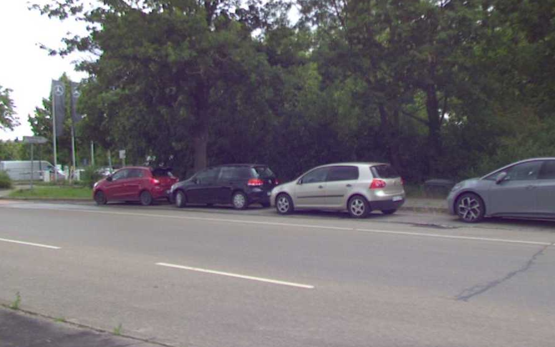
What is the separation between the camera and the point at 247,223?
56.3 ft

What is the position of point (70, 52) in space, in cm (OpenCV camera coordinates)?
(-757, -428, 2256)

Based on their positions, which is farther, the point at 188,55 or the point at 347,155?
the point at 347,155

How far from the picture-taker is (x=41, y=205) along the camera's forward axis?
93.4 ft

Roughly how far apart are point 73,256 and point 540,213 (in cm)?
982

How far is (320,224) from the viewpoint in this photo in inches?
638

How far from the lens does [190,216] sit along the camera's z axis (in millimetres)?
20383

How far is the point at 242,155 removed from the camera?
3407cm

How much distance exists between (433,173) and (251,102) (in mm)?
10235

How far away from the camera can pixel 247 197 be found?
20044mm

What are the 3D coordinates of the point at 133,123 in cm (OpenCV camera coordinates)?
(-807, -270, 3474)

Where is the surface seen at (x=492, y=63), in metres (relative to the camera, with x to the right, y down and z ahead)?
(9.44, -4.67, 27.26)

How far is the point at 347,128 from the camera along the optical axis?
34.9 m

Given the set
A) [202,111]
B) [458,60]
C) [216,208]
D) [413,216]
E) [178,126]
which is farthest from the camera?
[202,111]

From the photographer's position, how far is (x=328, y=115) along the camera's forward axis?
101 ft

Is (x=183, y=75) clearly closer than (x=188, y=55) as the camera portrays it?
No

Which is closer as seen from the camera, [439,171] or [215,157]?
[439,171]

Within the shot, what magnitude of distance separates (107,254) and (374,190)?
776 cm

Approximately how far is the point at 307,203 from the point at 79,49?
10095 mm

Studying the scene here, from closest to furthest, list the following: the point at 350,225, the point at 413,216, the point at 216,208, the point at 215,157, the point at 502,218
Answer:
the point at 502,218 → the point at 350,225 → the point at 413,216 → the point at 216,208 → the point at 215,157

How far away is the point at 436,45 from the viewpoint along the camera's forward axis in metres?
26.9

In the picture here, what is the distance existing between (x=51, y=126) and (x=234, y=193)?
44902mm

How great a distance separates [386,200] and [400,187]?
74 centimetres
